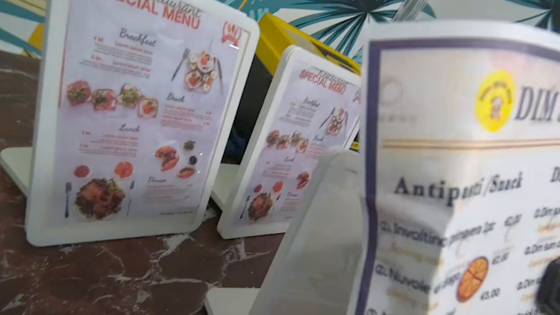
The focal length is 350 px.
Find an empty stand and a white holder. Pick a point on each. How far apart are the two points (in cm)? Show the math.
Empty stand: pixel (293, 287), depth ~ 26.2 cm
White holder: pixel (48, 114), depth ~ 25.2 cm
Offset in the image plane ~ 21.4 cm
Depth offset = 26.2 - 25.2 = 1.0 cm
Distance = sqrt(offset in the image plane**2 + depth offset**2) = sqrt(21.4**2 + 1.0**2) = 21.4 cm
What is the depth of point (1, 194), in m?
0.312
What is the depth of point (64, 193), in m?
0.290
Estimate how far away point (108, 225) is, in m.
0.332
